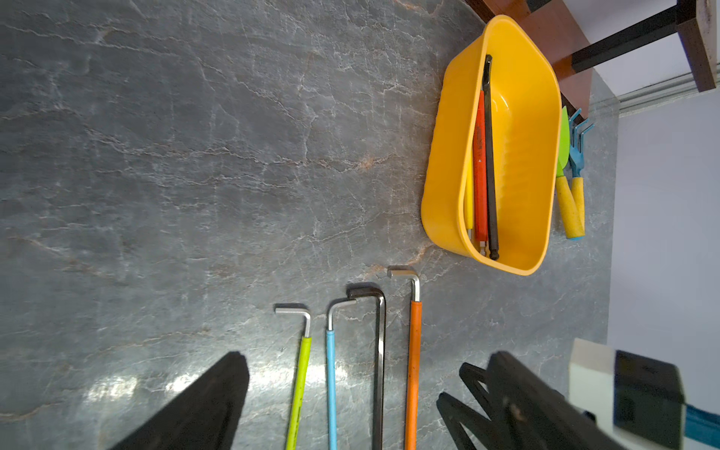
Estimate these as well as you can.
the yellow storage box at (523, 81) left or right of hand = right
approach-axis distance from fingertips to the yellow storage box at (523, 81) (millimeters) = 304
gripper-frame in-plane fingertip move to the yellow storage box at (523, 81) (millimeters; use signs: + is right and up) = (207, 92)
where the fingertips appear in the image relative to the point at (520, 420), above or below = above
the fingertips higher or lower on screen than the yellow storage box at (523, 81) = lower
